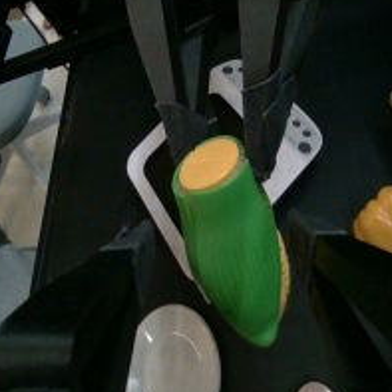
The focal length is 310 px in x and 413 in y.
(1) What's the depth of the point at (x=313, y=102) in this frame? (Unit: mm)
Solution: 360 mm
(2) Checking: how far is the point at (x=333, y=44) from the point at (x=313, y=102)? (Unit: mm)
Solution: 75 mm
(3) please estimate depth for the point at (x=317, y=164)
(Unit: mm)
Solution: 328 mm
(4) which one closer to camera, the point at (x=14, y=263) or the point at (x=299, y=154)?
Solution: The point at (x=299, y=154)
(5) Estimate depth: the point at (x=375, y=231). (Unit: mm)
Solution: 249 mm
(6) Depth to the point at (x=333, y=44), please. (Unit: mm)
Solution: 385 mm
